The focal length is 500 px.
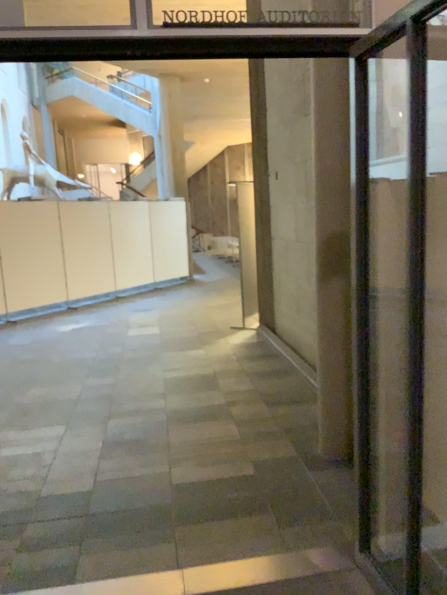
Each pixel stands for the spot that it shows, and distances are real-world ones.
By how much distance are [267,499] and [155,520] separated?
60 cm

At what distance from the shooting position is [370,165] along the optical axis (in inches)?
78.7

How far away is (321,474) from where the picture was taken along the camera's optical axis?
2920 millimetres

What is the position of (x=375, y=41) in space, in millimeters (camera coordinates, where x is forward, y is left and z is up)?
(1753, -533, 873)

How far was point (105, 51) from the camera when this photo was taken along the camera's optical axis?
180 centimetres

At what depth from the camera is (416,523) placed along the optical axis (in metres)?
1.78

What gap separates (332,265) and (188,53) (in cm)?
154

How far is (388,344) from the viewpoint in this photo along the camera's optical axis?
6.69 ft

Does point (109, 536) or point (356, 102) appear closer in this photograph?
point (356, 102)

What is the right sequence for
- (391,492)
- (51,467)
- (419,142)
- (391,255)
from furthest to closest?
(51,467), (391,492), (391,255), (419,142)

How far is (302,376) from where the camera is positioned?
468 centimetres

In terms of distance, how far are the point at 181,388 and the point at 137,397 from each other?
0.41m

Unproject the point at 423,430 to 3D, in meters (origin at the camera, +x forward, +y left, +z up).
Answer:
(1.63, -0.66, -0.45)

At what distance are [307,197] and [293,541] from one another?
3240 mm

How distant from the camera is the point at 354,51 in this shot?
1872mm

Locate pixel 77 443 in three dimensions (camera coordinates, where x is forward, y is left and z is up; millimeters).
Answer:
(3500, 1018, -1071)

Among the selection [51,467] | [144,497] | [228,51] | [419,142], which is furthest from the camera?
[51,467]

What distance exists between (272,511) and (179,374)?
244cm

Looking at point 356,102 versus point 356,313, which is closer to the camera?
point 356,102

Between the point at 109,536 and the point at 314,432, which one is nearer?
the point at 109,536

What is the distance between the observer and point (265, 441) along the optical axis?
3.39 meters

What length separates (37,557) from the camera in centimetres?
233

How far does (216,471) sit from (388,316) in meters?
1.58
